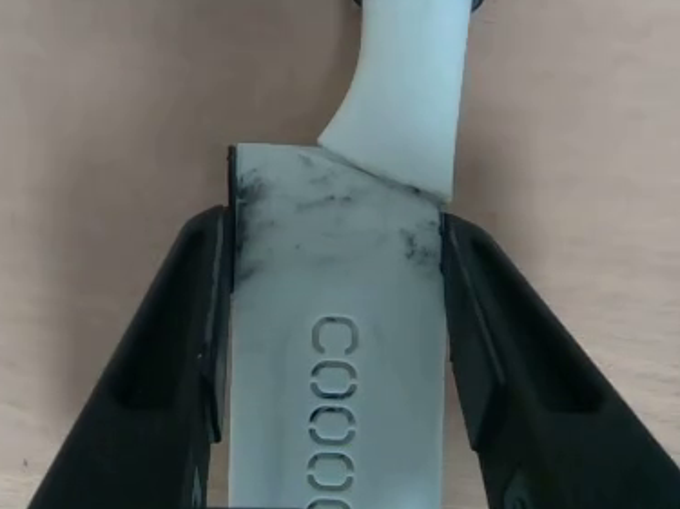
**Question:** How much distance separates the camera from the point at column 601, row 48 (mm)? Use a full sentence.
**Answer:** The estimated depth of the point at column 601, row 48 from the camera is 169 mm.

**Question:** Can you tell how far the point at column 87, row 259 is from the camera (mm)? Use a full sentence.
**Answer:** In this image, the depth of the point at column 87, row 259 is roughly 141 mm.

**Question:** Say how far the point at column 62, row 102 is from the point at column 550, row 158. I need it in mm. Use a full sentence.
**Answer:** The segment joining the point at column 62, row 102 and the point at column 550, row 158 has a length of 128 mm.

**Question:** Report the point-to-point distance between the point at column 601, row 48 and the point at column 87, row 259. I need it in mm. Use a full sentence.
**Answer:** A straight line from the point at column 601, row 48 to the point at column 87, row 259 would be 148 mm long.

